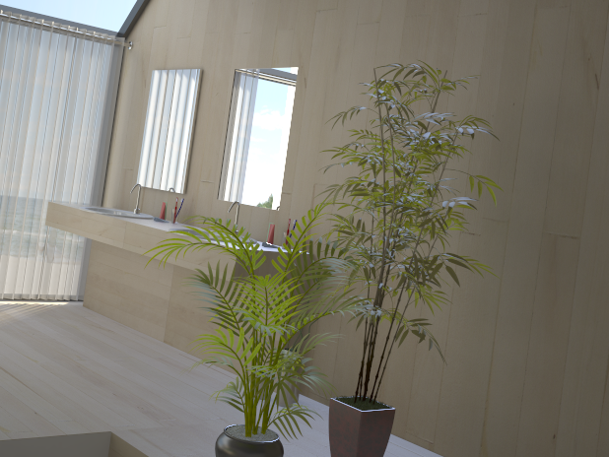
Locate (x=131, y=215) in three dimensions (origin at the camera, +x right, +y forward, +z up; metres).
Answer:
(-1.23, 6.16, 0.10)

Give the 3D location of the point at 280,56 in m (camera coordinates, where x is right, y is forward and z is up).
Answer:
(-0.15, 5.30, 1.06)

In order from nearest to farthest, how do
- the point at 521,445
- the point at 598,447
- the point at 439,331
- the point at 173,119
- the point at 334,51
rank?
1. the point at 598,447
2. the point at 521,445
3. the point at 439,331
4. the point at 334,51
5. the point at 173,119

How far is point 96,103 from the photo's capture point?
21.7 feet

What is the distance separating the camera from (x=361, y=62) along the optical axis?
4747 millimetres

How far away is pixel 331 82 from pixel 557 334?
1.95 meters

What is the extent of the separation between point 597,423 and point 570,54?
1528 millimetres

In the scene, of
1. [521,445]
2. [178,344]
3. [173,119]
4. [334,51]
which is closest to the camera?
[521,445]

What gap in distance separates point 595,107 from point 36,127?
4180mm

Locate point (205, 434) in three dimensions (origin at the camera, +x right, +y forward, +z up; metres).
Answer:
(-0.44, 3.95, -0.91)

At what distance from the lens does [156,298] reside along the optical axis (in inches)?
233

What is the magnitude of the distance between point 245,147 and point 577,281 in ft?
8.12

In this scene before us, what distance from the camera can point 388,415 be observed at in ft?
12.4

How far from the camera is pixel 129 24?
6.71 m

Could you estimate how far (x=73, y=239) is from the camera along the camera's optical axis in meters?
6.70

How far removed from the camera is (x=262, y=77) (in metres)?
5.43

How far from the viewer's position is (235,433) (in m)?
3.31

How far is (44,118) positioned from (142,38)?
3.18 feet

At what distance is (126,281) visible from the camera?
6.24 m

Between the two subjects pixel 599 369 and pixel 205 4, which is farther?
pixel 205 4

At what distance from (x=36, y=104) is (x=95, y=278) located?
1370mm

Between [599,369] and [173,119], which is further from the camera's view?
[173,119]

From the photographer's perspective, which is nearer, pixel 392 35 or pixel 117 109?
pixel 392 35
